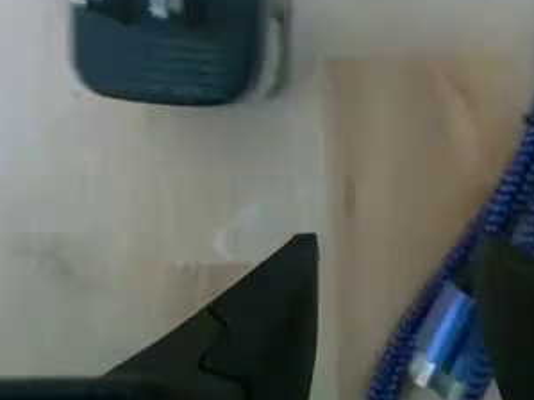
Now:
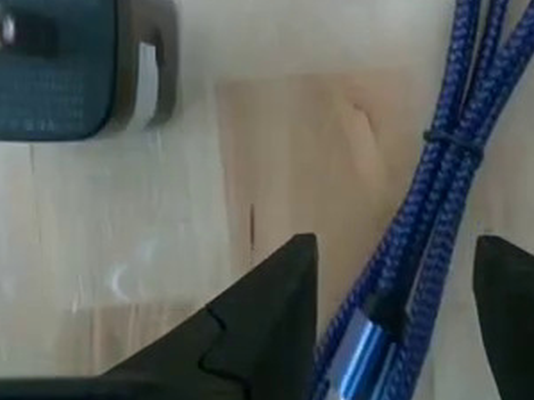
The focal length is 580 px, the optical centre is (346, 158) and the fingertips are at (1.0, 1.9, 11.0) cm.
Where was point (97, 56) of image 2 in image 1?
[237, 29]
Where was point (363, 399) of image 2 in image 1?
[447, 367]
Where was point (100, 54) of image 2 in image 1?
[240, 28]
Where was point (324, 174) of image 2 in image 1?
[422, 151]
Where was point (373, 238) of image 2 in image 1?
[467, 214]
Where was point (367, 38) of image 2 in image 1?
[472, 24]
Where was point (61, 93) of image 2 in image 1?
[204, 62]
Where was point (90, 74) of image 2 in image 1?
[230, 45]
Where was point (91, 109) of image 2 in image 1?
[229, 78]
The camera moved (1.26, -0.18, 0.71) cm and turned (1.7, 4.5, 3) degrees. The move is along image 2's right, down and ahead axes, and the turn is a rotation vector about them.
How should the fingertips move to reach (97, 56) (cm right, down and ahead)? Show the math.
Same point in image 1: (237, 29)
Lens distortion: small
With the camera's turn undone = (237, 29) rotated by (-1.7, -4.5, -3) degrees = (184, 52)
Disparity in x = 184 − 97 = 87 px
Pixels from centre = 184 − 346 = -162 px
Depth = (focal length × move right − pixels from centre × move ahead) ÷ disparity = (580 × 1.26 − (-162) × 0.71) ÷ 87 = (730.8 − (-115.02)) ÷ 87 = 845.82 ÷ 87 = 9.7 cm
Right of the camera = (x − centre x) × depth ÷ focal length = (97 − 346) × 9.7 ÷ 580 = -4.2 cm
Down from the camera = (y − centre y) × depth ÷ focal length = (56 − 158) × 9.7 ÷ 580 = -1.7 cm
From the fingertips = (right, down, depth) − fingertips = (-4.2, -1.7, 9.7) − (1.0, 1.9, 11.0) = (-5.2, -3.6, -1.3) cm
Between the fingers? no
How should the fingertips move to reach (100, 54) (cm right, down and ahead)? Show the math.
Same point in image 1: (240, 28)
Lens distortion: small
With the camera's turn undone = (240, 28) rotated by (-1.7, -4.5, -3) degrees = (187, 51)
Disparity in x = 187 − 100 = 87 px
Pixels from centre = 187 − 346 = -159 px
Depth = (focal length × move right − pixels from centre × move ahead) ÷ disparity = (580 × 1.26 − (-159) × 0.71) ÷ 87 = (730.8 − (-112.89)) ÷ 87 = 843.69 ÷ 87 = 9.7 cm
Right of the camera = (x − centre x) × depth ÷ focal length = (100 − 346) × 9.7 ÷ 580 = -4.1 cm
Down from the camera = (y − centre y) × depth ÷ focal length = (54 − 158) × 9.7 ÷ 580 = -1.7 cm
From the fingertips = (right, down, depth) − fingertips = (-4.1, -1.7, 9.7) − (1.0, 1.9, 11.0) = (-5.1, -3.6, -1.3) cm
Between the fingers? no
